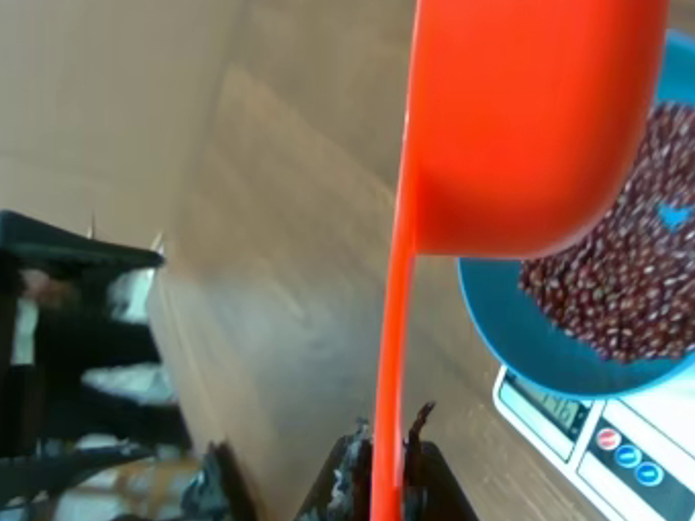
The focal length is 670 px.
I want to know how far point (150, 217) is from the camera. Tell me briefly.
Somewhere near 1057 millimetres.
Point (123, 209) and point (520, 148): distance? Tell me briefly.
Around 1012 millimetres, point to point.
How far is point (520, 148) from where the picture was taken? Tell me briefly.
87 millimetres from the camera.
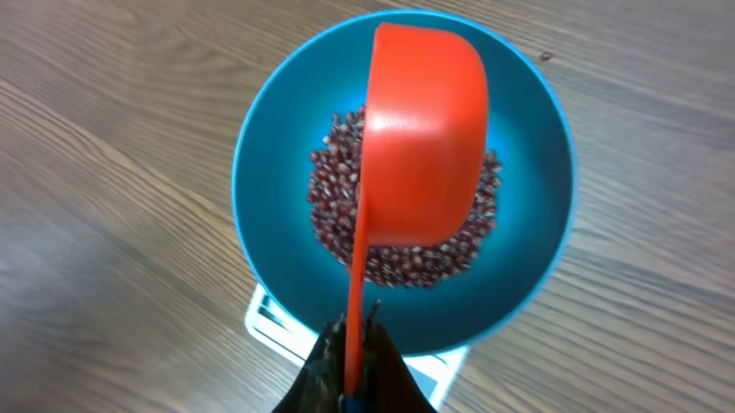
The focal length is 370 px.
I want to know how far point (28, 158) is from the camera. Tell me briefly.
Somewhere near 376 millimetres.
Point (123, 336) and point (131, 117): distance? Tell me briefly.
Around 202 millimetres, point to point.
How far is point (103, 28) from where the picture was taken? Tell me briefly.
362 millimetres from the camera.
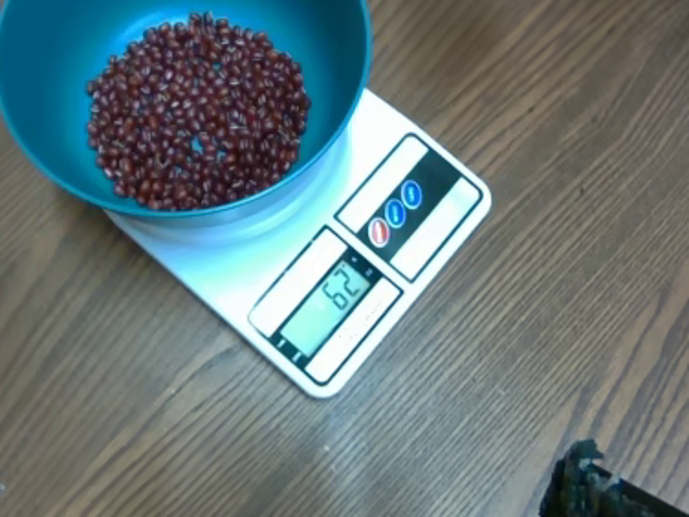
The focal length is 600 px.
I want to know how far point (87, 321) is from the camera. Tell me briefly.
Somewhere near 318 millimetres.
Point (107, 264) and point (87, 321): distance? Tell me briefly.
Around 34 millimetres, point to point.
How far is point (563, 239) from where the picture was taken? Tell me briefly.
355 millimetres from the camera.
